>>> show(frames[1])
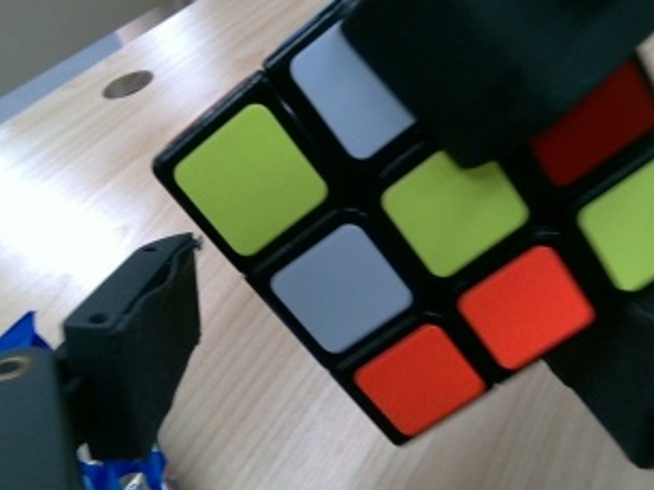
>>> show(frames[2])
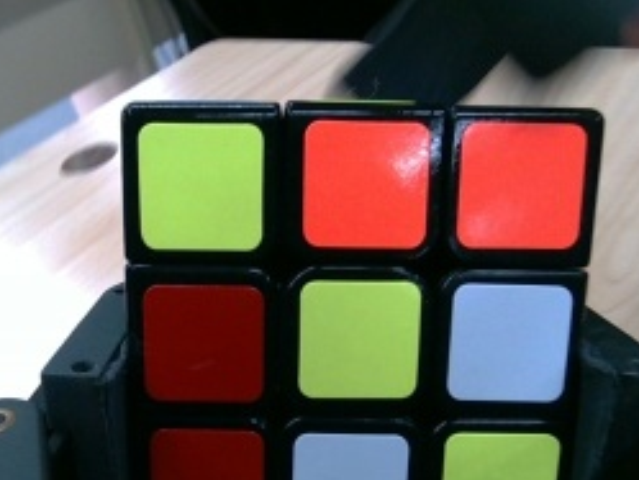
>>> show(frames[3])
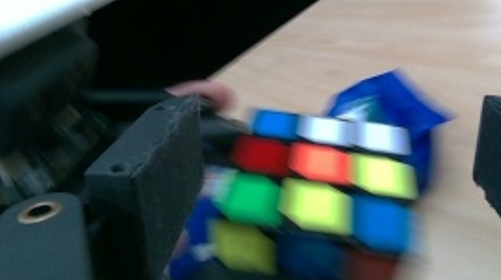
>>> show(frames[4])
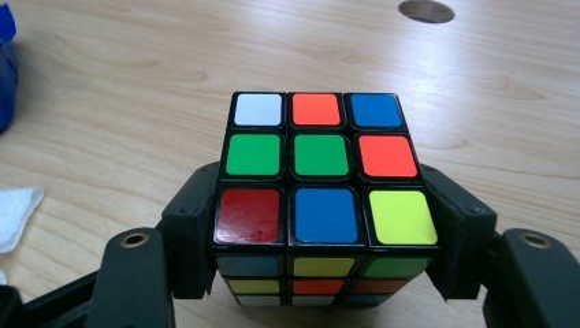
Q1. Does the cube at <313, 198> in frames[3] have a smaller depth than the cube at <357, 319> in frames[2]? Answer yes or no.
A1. No.

